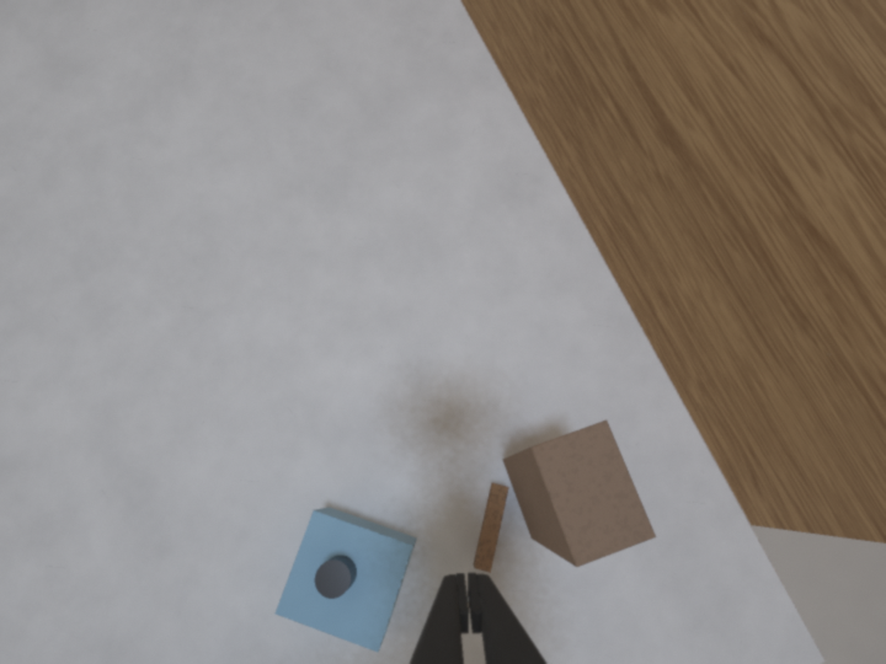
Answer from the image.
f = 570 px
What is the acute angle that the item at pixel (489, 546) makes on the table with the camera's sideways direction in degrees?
76
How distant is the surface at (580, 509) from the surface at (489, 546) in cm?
16
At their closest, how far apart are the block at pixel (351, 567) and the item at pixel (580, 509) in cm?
9
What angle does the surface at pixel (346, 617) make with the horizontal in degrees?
0
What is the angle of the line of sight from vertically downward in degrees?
15
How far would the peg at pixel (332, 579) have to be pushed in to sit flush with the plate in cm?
3
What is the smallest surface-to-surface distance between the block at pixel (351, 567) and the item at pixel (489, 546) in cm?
5
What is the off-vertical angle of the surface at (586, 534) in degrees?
90
